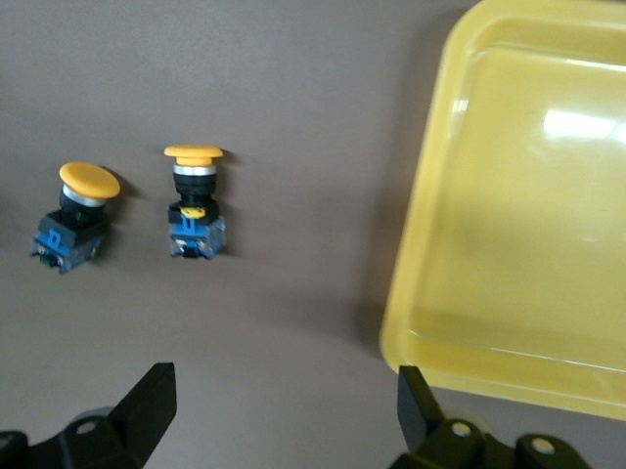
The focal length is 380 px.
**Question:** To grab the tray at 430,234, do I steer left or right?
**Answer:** right

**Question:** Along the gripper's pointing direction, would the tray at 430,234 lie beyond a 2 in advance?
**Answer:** yes

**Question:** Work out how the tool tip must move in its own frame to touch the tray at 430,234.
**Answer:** right: 3.8 in, up: 1.8 in and forward: 4.7 in

